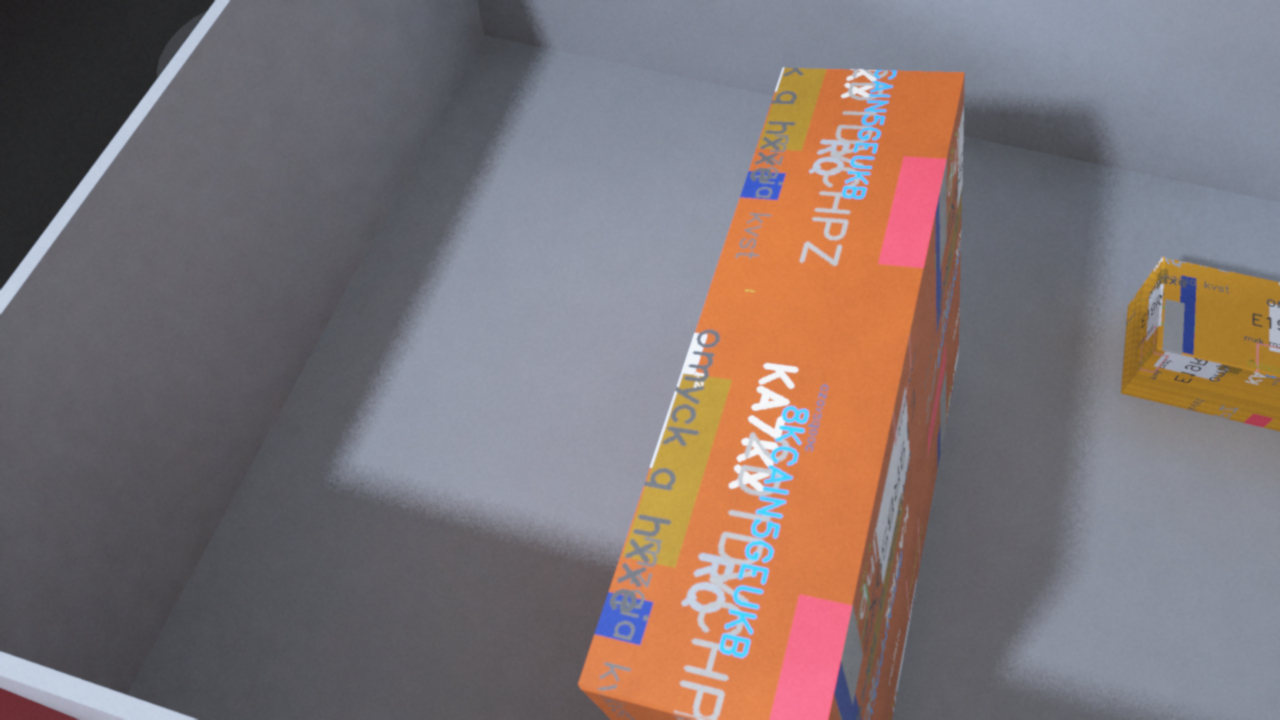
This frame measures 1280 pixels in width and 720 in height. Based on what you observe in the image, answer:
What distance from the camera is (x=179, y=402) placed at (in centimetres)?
38.9

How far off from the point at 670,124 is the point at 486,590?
0.27 meters

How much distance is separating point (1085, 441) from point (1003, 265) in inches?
3.79

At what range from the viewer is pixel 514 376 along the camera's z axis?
47.3 cm

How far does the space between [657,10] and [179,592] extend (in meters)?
0.36

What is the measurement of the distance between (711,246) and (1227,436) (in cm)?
24.6

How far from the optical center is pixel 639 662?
0.809ft

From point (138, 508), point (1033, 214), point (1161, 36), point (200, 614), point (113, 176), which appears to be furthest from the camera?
point (1033, 214)

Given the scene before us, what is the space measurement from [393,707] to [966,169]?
37.5 centimetres

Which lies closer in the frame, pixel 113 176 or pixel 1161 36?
pixel 113 176

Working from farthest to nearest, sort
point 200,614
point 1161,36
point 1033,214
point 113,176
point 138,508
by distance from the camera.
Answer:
point 1033,214, point 1161,36, point 200,614, point 138,508, point 113,176

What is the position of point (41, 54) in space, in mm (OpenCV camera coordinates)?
(-334, -171, 574)

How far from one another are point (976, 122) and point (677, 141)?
0.15 m

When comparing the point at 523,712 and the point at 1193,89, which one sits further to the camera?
the point at 1193,89

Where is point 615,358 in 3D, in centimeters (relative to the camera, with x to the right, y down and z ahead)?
(-1.1, -0.1, 47.7)

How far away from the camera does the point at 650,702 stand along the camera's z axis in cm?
24.1

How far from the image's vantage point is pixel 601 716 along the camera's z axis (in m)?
0.40

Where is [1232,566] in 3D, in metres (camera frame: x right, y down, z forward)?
(0.243, 0.085, 0.421)

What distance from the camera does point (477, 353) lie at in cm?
47.9

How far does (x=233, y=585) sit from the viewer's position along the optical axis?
42.6 cm

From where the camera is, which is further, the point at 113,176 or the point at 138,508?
the point at 138,508

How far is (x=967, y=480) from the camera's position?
17.43 inches

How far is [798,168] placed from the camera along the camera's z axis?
12.65 inches
